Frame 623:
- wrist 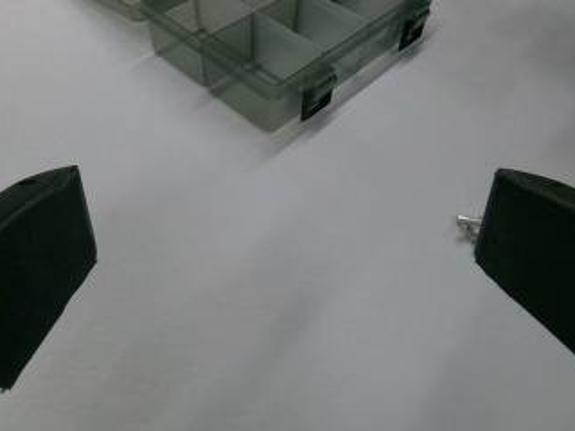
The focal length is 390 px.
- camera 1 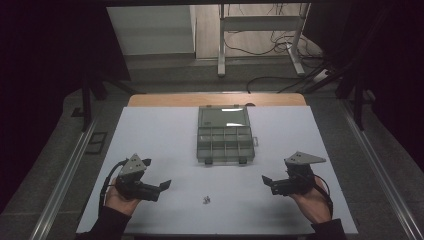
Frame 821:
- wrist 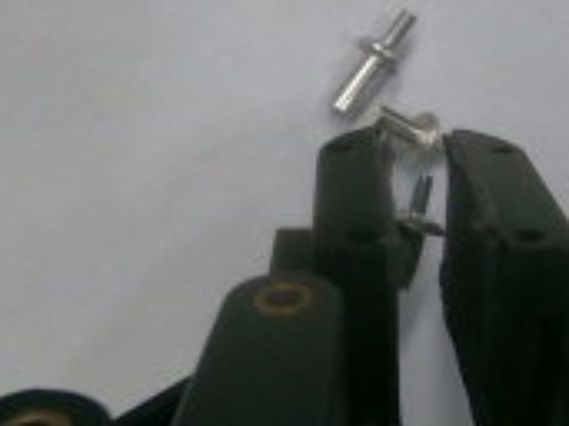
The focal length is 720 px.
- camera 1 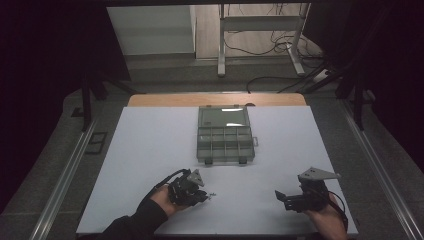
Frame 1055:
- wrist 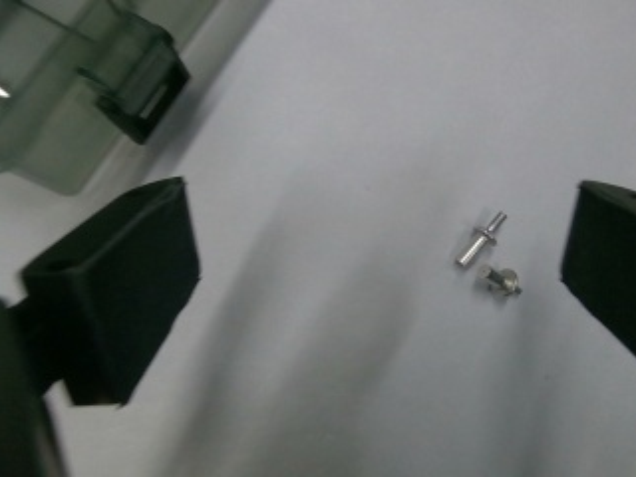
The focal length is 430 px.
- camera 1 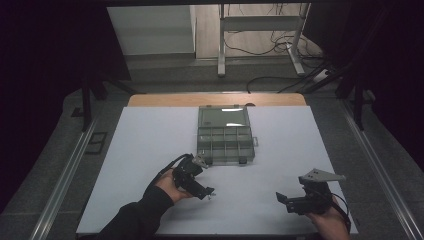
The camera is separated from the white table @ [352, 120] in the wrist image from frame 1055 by 14.1cm.
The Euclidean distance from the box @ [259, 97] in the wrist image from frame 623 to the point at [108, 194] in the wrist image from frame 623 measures 10.6cm.
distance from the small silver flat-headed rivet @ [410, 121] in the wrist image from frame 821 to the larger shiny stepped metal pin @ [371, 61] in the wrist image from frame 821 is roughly 1.3cm
